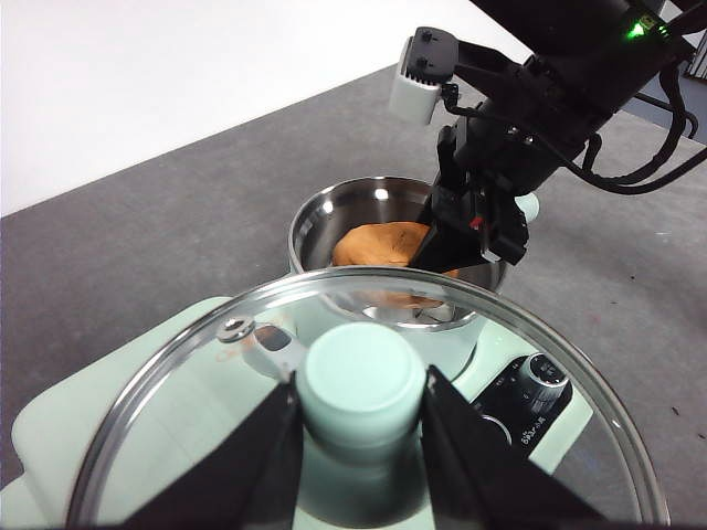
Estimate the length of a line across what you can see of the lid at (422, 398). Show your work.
Actual size ≈ 14.7 cm
Opposite edges: (118, 398), (616, 398)
Size in pixels = 616 − 118 = 498 px
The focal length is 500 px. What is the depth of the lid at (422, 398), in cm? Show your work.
Distance = focal length × actual size / size in pixels = 500 × 14.7 / 498 = 14.8 cm
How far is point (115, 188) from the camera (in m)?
0.59
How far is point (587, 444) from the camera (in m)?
0.41
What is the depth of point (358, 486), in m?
0.11
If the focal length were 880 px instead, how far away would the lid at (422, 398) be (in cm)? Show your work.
Distance = focal length × actual size / size in pixels = 880 × 14.7 / 498 = 26.0 cm
